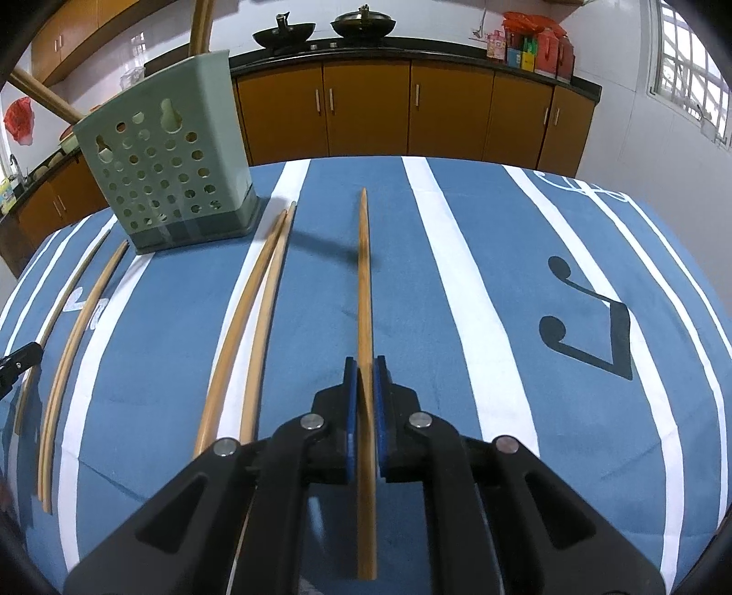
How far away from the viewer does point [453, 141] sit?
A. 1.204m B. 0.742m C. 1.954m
A
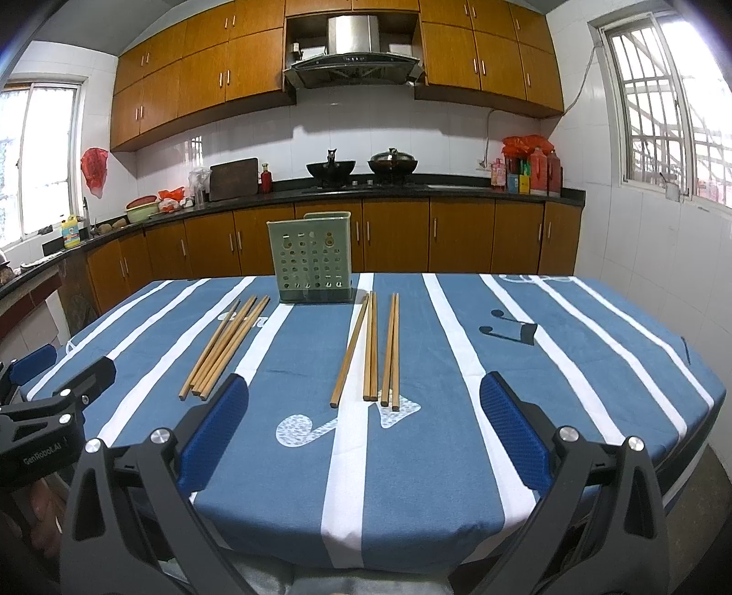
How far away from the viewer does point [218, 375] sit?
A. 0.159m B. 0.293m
B
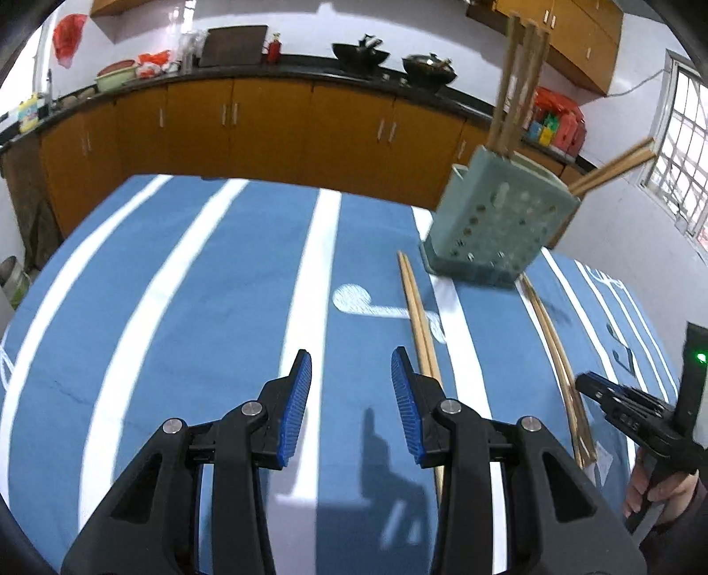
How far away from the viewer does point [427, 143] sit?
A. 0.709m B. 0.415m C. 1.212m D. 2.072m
C
